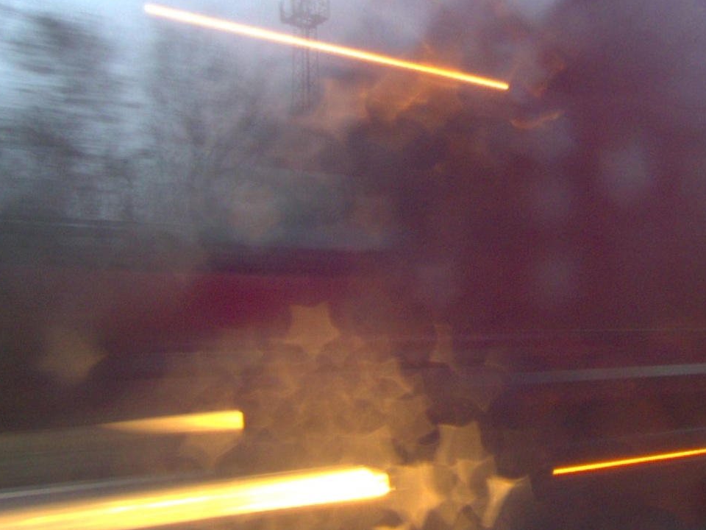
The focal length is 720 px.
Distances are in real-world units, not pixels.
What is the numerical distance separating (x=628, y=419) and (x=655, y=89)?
1.88 m

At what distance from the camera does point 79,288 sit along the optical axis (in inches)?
425

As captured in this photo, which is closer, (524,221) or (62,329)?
(524,221)

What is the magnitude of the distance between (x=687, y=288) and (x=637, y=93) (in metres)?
1.15

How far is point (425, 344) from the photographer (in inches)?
139

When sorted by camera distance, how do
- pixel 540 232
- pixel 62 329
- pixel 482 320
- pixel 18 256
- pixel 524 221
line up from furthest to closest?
pixel 62 329
pixel 18 256
pixel 524 221
pixel 482 320
pixel 540 232

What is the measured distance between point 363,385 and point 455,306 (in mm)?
750

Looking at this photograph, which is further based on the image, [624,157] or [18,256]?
[18,256]

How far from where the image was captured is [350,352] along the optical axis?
403cm

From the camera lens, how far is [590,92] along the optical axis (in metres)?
4.24

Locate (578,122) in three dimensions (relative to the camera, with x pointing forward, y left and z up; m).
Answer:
(3.86, -1.18, 0.71)

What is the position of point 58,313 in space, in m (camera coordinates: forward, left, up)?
(11.70, 4.77, -0.77)

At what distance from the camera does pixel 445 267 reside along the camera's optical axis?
3.55 m

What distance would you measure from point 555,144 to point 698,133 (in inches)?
46.8

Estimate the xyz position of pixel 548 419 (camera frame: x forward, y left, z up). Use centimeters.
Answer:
(372, -102, -77)

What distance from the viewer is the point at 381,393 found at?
3.78 meters

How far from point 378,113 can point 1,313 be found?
24.7 feet

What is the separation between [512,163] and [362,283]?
1.02m

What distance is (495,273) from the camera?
3616 millimetres

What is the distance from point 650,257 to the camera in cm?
419

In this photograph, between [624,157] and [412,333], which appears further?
[624,157]

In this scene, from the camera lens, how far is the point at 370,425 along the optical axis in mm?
3831

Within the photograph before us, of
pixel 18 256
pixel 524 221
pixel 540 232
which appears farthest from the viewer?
pixel 18 256
